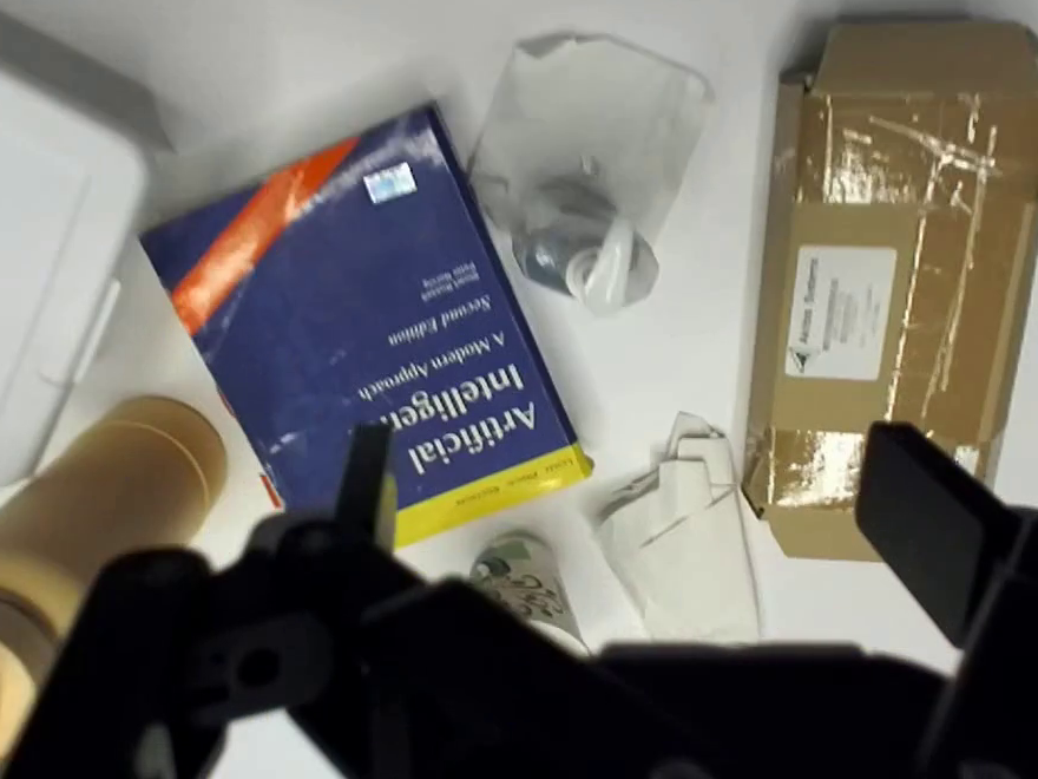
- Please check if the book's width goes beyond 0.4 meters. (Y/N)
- N
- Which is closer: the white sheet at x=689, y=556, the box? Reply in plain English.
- The box, I think.
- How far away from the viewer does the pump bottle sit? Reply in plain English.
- That's 0.472 meters.
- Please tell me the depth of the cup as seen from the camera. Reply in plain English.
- About 0.532 meters.
